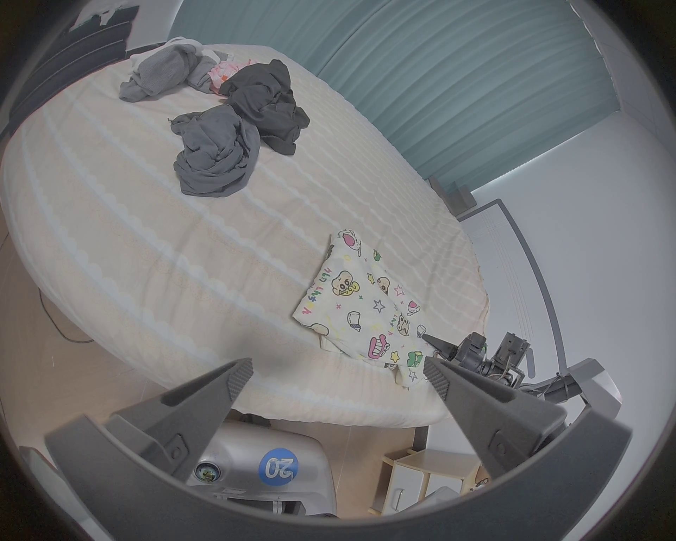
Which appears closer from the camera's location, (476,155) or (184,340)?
(184,340)

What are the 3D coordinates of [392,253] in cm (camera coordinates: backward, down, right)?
(-48.8, -4.7, 14.9)

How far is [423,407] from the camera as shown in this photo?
0.37 metres

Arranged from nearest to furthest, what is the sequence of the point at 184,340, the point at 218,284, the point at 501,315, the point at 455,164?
1. the point at 184,340
2. the point at 218,284
3. the point at 501,315
4. the point at 455,164

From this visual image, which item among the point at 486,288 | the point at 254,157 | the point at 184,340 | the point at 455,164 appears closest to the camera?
the point at 184,340

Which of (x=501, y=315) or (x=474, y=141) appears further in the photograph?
(x=474, y=141)

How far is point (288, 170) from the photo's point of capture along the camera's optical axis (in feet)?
1.15

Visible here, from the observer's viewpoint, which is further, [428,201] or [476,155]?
[476,155]

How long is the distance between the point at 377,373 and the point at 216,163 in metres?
0.44

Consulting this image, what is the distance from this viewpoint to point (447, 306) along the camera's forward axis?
619mm

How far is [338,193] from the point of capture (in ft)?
1.42

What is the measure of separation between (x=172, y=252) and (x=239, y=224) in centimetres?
10.3

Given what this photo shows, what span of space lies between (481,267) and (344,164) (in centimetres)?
117.5

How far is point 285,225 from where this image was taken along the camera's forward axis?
29.9cm

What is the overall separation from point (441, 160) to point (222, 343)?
1.94 m

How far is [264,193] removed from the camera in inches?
11.62

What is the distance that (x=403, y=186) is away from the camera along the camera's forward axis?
0.82 metres

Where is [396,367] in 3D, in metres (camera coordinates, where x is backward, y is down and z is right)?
(-0.348, 0.205, 0.124)

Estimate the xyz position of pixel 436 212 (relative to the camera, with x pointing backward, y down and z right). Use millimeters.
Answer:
(-991, -354, 594)

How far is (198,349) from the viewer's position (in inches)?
6.51

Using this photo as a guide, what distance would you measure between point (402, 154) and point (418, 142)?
17.7 centimetres

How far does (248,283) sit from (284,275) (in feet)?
0.18

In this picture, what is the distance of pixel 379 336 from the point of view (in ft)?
0.95
